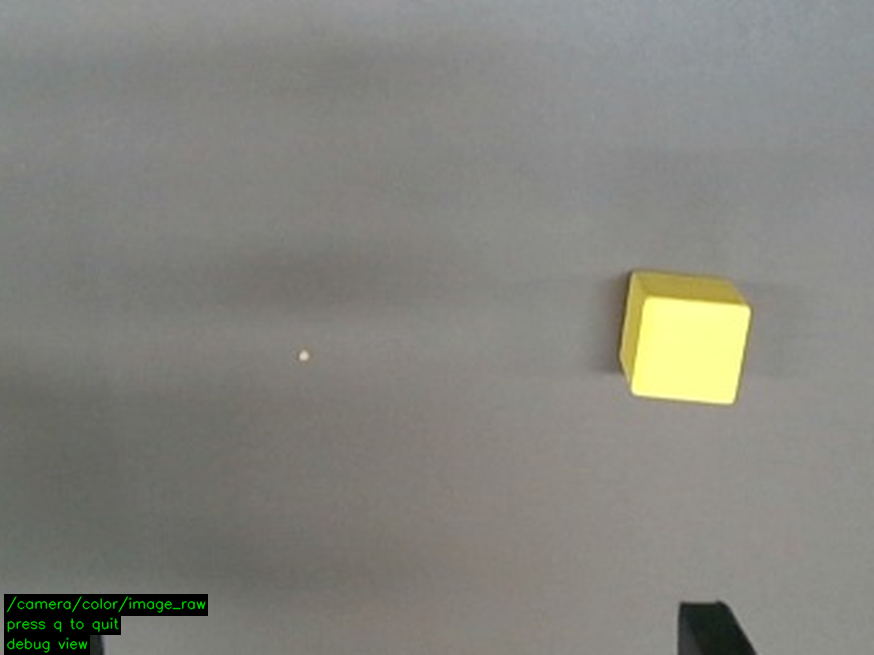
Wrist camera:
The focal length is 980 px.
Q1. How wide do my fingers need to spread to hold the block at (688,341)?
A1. ~5.9 cm

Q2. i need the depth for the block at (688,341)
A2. ~45.6 cm

